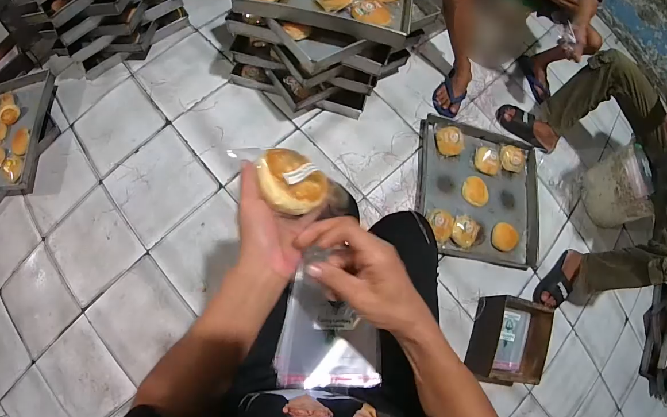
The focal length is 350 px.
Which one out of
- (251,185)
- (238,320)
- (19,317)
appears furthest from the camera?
(19,317)

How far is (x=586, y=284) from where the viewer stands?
939 mm

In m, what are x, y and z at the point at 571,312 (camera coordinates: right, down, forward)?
(0.899, 0.374, 1.059)

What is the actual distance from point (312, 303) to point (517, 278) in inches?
35.50

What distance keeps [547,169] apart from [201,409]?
141.9 cm

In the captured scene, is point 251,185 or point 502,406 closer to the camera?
point 251,185

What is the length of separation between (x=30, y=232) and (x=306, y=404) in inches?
43.98

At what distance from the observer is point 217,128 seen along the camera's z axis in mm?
1064

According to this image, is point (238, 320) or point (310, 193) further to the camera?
point (310, 193)

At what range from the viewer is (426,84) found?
121.0 centimetres

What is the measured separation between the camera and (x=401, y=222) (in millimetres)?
607

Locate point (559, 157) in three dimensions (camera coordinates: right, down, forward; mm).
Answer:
(979, -228, 1290)

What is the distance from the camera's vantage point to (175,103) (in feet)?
3.483

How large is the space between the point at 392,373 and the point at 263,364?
0.628ft

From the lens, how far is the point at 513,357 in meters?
0.917

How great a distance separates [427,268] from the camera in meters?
0.587

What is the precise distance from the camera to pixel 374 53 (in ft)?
2.924

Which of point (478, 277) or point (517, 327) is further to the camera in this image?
point (478, 277)

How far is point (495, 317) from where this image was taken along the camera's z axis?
87.7 centimetres

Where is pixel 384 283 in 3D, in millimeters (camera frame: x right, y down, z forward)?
(49, 71, 330)

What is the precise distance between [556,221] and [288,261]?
1213 mm

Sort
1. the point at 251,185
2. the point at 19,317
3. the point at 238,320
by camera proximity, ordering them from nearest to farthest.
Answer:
1. the point at 238,320
2. the point at 251,185
3. the point at 19,317

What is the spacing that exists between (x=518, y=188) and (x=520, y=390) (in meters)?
0.711
